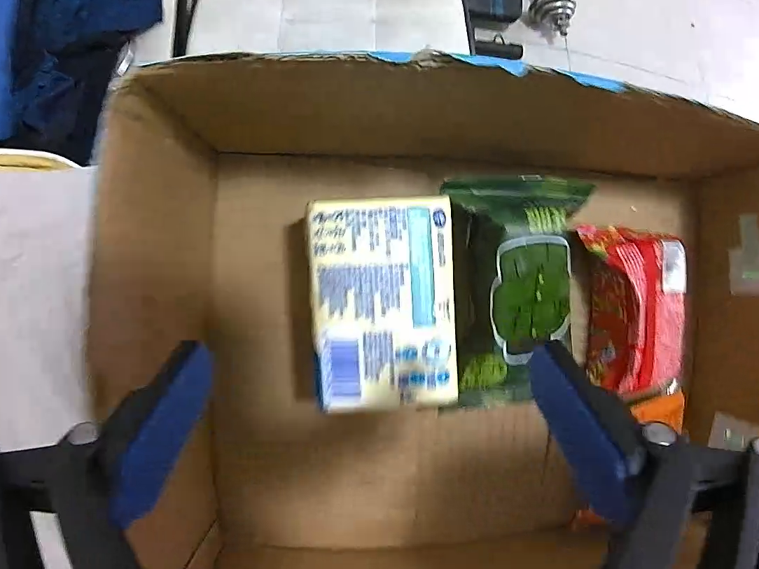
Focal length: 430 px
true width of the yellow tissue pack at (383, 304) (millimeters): 57
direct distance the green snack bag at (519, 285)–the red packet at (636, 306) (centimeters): 7
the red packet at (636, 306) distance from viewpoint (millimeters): 183
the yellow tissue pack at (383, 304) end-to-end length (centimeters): 9
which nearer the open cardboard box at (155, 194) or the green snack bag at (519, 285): open cardboard box
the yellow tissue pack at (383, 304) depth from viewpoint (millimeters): 168
